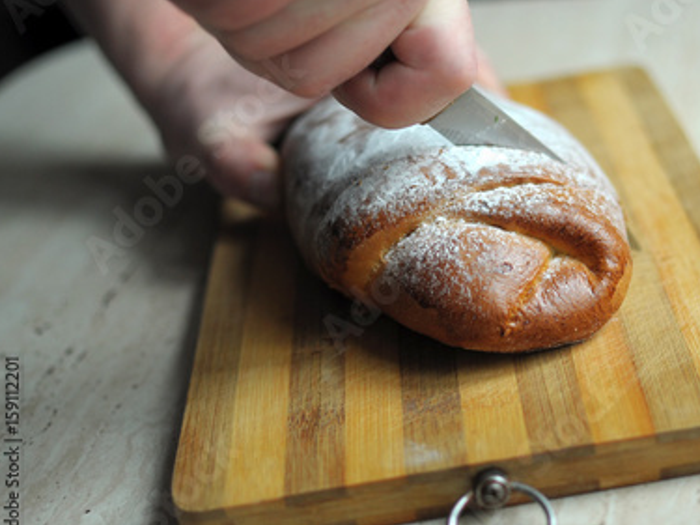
does the bread loaf sit further than 10 inches away from the lens
A) No
B) Yes
B
Along the viewing direction, how far away is the point at (30, 339)?
A) 192 inches
B) 24 inches
C) 96 inches
D) 48 inches
B
So how far away from us is the knife located at (476, 120) in this picture?
A) 34 inches
B) 22 inches
C) 14 inches
B
Can you tell how far the point at (318, 438) is from the camera?
A) 14 inches
B) 7 inches
C) 10 inches
D) 20 inches
D
Say whether the point at (613, 346) is located less than 50 inches from the camera that shot this.
A) Yes
B) No
A
Kindly provide the distance between the point at (30, 339) and the bread loaf located at (460, 230).
A) 9 inches
B) 12 inches
A
Measure how far the point at (613, 346) and the knife located at (476, 120) are from each other.
A) 8 inches
B) 2 inches
C) 4 inches
C
